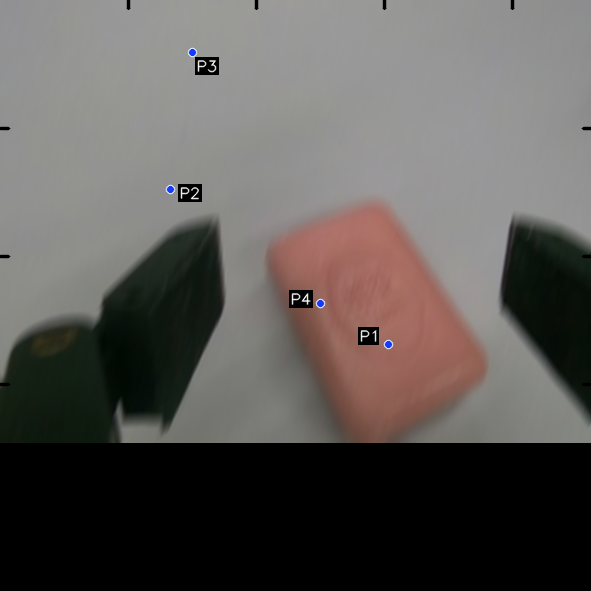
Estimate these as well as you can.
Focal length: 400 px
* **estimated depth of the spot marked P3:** 24.3cm
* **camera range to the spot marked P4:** 13.5cm
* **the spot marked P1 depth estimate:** 12.8cm
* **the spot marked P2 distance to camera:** 19.2cm
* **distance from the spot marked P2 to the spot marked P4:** 9.7cm
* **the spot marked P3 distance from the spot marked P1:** 20.3cm
